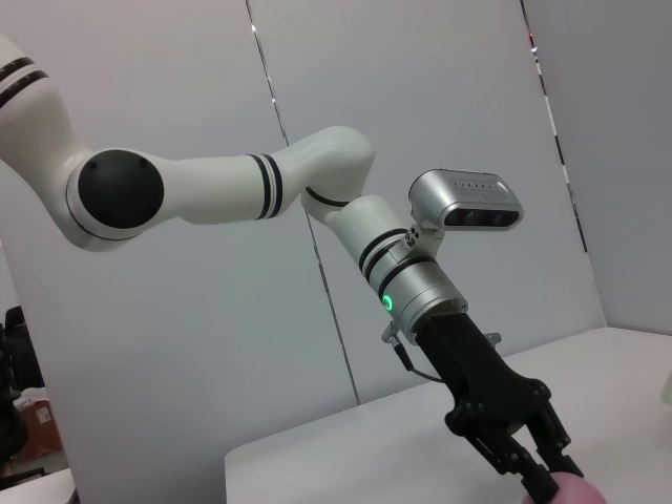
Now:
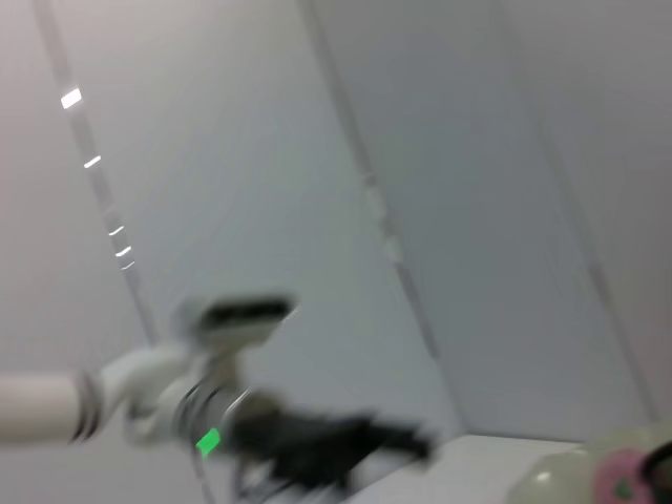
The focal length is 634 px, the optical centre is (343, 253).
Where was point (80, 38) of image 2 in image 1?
out of view
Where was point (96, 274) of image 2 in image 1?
[238, 127]
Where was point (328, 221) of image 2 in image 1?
[473, 90]
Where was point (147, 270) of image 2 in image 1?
[286, 127]
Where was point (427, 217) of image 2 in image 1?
[587, 92]
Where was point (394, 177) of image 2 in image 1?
[553, 45]
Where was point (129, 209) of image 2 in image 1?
[273, 63]
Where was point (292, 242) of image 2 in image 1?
[432, 110]
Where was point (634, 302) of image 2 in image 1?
out of view
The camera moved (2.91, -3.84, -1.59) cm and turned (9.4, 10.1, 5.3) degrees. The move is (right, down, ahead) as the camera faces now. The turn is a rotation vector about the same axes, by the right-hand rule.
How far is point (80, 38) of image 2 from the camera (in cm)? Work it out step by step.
Match in image 1: out of view, so can't triangulate
Depth by eye ≈ 91.9 cm
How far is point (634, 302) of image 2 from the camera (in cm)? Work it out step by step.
Match in image 1: out of view, so can't triangulate
Depth by eye ≈ 65.5 cm
